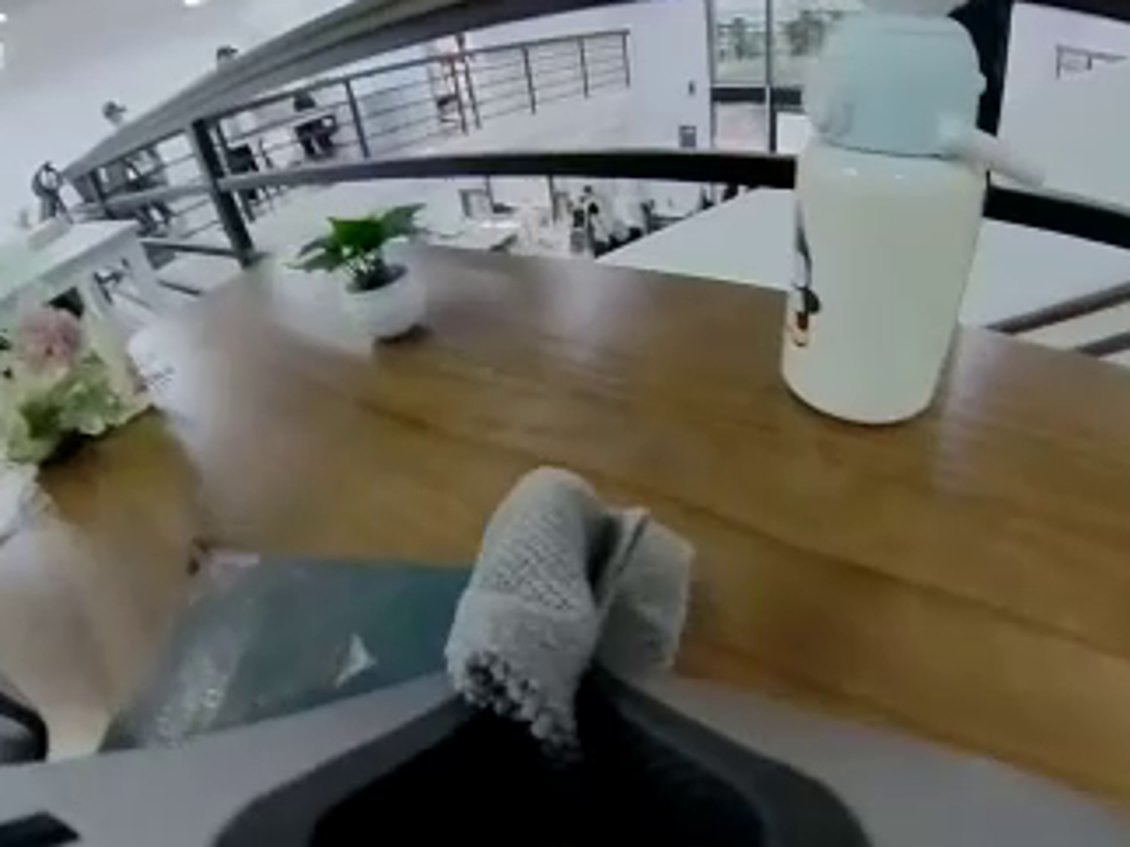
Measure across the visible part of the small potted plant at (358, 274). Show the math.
Actual size ≈ 7.8 cm
Endpoints: (356, 217), (360, 325)
Size in the image = √((360 − 356)² + (325 − 217)²) = 108 px
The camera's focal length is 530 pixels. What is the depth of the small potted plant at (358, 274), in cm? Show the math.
Depth = focal length × actual size ÷ size in the image = 530 × 7.8 ÷ 108 = 38.3 cm
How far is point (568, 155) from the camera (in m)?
0.555
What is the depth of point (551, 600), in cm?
9.9
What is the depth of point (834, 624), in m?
0.168
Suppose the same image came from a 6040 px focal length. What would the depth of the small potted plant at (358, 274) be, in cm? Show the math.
Depth = focal length × actual size ÷ size in the image = 6040 × 7.8 ÷ 108 = 436.2 cm
